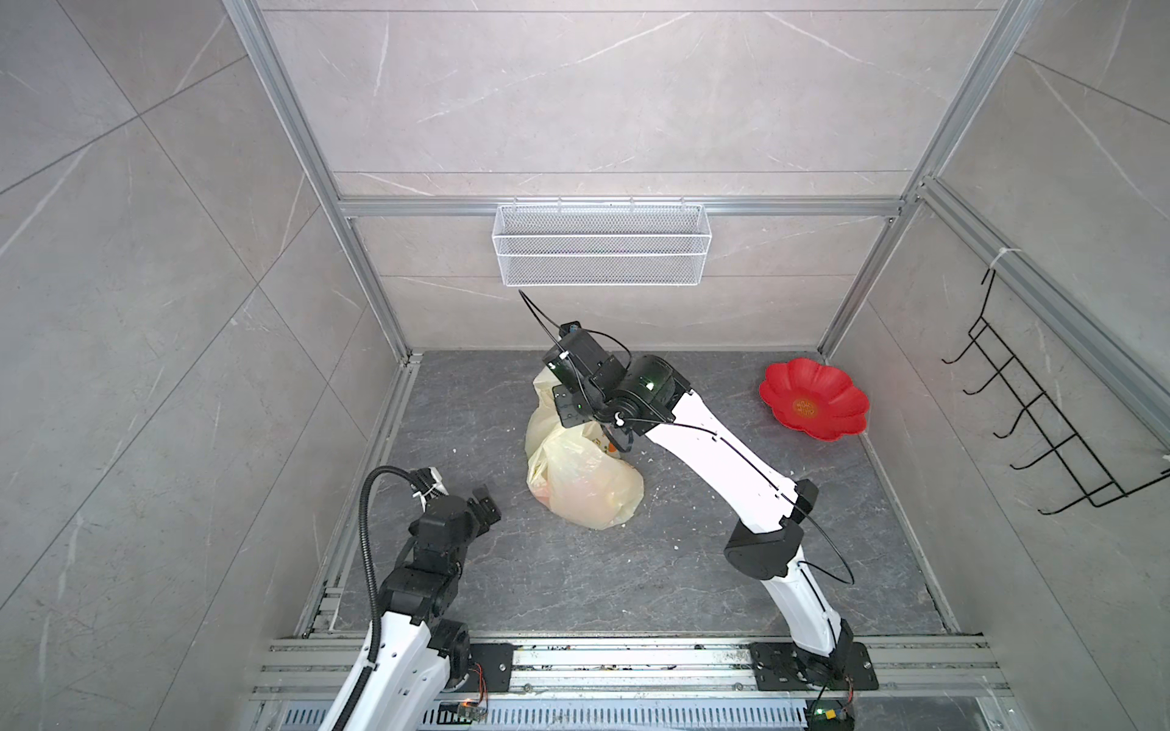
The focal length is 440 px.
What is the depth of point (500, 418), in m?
1.089
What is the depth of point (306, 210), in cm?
86.8
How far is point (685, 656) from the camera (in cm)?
77.7
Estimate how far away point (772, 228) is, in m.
0.989
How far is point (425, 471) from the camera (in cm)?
71.0
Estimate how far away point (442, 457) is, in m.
1.020
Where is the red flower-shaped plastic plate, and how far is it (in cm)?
(818, 400), 112.3 cm
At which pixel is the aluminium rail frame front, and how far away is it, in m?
(936, 683), 0.743 m
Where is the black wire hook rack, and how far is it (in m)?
(1065, 454), 0.652 m
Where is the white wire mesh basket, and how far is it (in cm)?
(670, 250), 89.8 cm
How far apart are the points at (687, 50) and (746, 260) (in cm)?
45.6
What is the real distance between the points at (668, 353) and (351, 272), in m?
0.810
